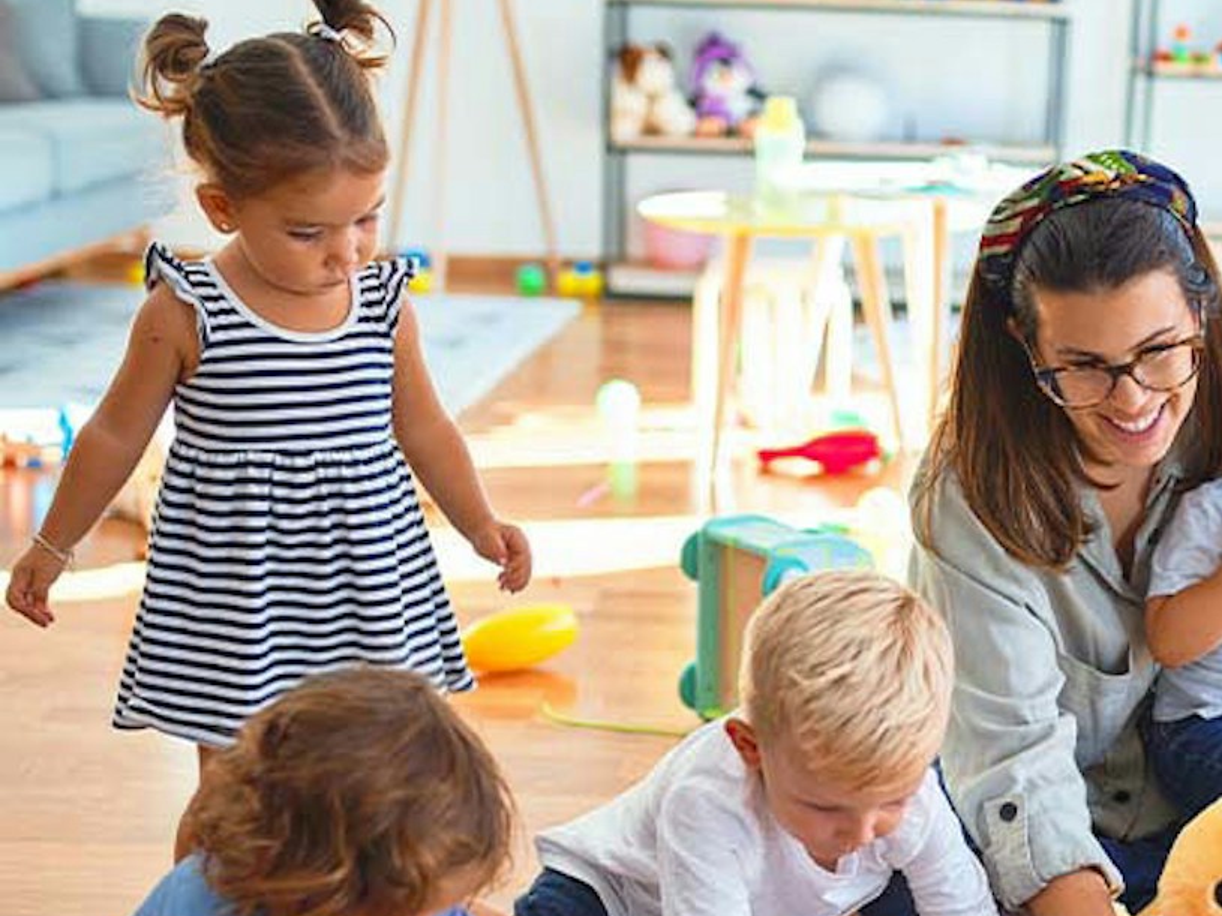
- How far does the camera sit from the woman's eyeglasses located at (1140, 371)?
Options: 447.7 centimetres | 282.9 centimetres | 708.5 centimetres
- 282.9 centimetres
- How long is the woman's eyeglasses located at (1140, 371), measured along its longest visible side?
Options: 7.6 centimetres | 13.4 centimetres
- 13.4 centimetres
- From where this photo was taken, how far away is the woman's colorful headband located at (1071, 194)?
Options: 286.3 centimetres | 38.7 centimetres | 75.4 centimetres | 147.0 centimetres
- 286.3 centimetres
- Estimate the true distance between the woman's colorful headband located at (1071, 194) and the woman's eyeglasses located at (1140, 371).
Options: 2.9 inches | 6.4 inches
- 6.4 inches
